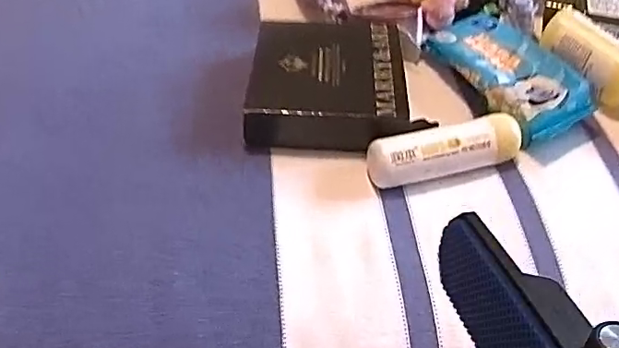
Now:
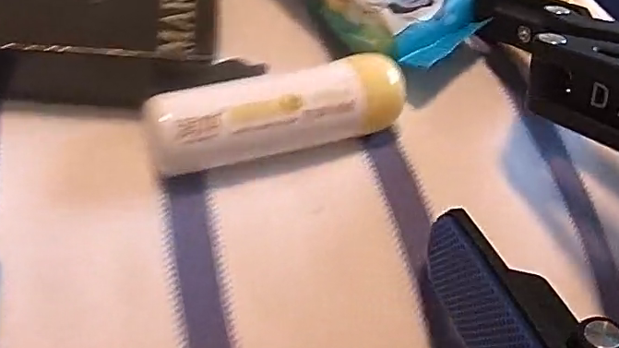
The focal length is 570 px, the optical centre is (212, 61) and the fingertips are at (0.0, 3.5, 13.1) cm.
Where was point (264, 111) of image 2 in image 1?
[439, 147]
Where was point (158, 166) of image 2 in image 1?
[377, 183]
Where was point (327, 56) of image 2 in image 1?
[472, 115]
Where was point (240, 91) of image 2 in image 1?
[424, 136]
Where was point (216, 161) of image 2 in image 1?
[413, 178]
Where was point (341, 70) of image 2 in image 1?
[482, 123]
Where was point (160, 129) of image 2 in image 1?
[382, 158]
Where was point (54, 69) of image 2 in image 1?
[305, 127]
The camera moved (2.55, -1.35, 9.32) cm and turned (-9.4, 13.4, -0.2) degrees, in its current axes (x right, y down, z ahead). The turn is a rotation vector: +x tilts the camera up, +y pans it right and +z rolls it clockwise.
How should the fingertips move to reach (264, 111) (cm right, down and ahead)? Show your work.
Same point in image 1: (439, 147)
Lens distortion: too large to triangulate
Depth by eye ≈ 13.0 cm
Right of the camera = (x - centre x) * depth / focal length = (264 - 212) * 13.0 / 570 = 1.2 cm
Down from the camera = (y - centre y) * depth / focal length = (111 - 61) * 13.0 / 570 = 1.1 cm
From the fingertips = (right, down, depth) - fingertips = (1.2, 1.1, 13.0) - (0.0, 3.5, 13.1) = (1.2, -2.4, -0.1) cm
Between the fingers? no
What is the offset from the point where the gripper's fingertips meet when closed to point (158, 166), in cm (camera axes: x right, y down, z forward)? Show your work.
Same point in image 1: (377, 183)
Lens distortion: small
Corrected for the turn = (377, 183) rotated by (9.4, -13.4, 0.2) degrees = (237, 85)
Shift in y = 85 - 166 = -81 px
Pixels from centre = 85 - 61 = 24 px
Depth = (focal length * move down - pixels from centre * move ahead) / shift = (570 * (-1.35) - 24 * 9.32) / (-81) = (-769.5 - 223.68) / (-81) = -993.18 / (-81) = 12.3 cm
Right of the camera = (x - centre x) * depth / focal length = (158 - 212) * 12.3 / 570 = -1.2 cm
Down from the camera = (y - centre y) * depth / focal length = (166 - 61) * 12.3 / 570 = 2.3 cm
From the fingertips = (right, down, depth) - fingertips = (-1.2, 2.3, 12.3) - (0.0, 3.5, 13.1) = (-1.2, -1.2, -0.8) cm
Between the fingers? maybe
